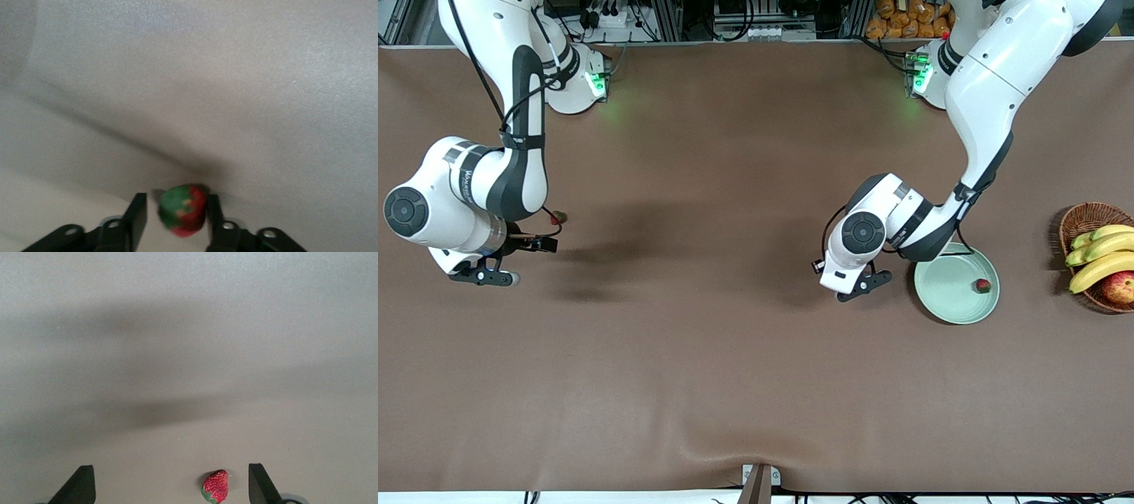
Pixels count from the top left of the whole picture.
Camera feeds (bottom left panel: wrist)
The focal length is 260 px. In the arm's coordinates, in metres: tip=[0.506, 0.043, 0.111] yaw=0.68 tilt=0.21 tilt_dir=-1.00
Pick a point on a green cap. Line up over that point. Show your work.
Green cap: at (210, 498)
Where the gripper would land: (180, 393)
Error right in the image: about 0.032 m
Error up in the image: about -0.125 m
Image right, in the arm's axes = (cos(yaw), sin(yaw)) = (cos(0.68), sin(0.68)) = (0.778, 0.629)
Image up, in the arm's axes = (-sin(yaw), cos(yaw)) = (-0.629, 0.778)
Move = error right * image right + error up * image up = 0.032 * (0.778, 0.629) + (-0.125) * (-0.629, 0.778) = (0.104, -0.077) m
New position = tip + move = (0.506, 0.043) + (0.104, -0.077) = (0.610, -0.034) m
Distance to move = sqrt(0.104^2 + (-0.077)^2) = 0.129 m
Lined up to begin with (within 0.02 m)? 0.129 >= 0.02, so no
